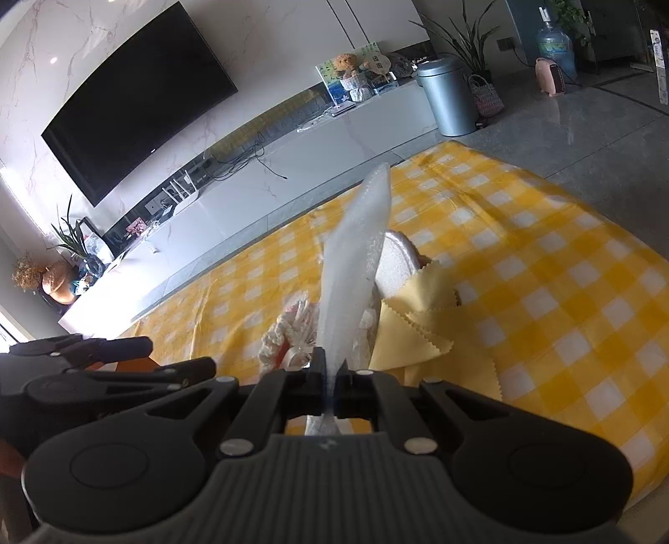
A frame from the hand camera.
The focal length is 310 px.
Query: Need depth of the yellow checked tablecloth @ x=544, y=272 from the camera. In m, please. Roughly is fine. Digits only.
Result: 0.26
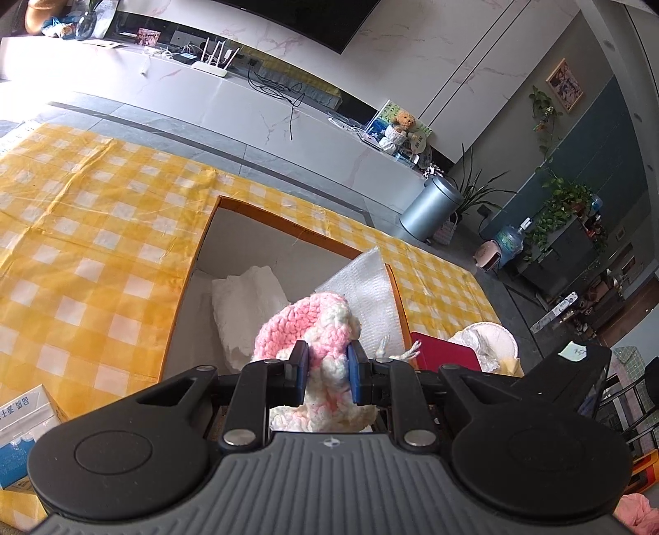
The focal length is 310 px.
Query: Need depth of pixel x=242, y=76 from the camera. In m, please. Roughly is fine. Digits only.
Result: 1.41
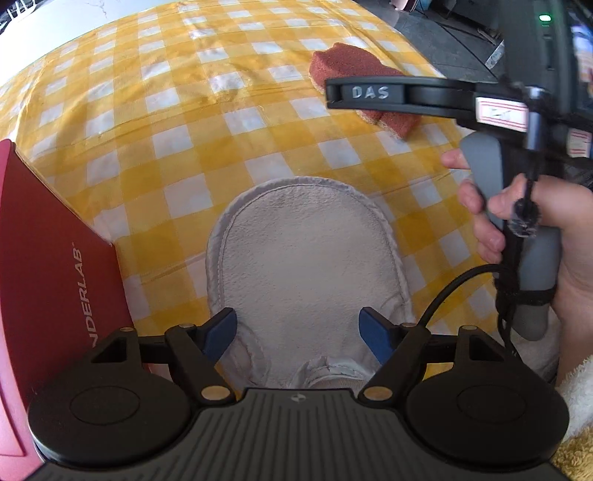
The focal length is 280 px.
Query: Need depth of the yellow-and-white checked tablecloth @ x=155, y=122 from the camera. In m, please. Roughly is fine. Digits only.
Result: 0.20
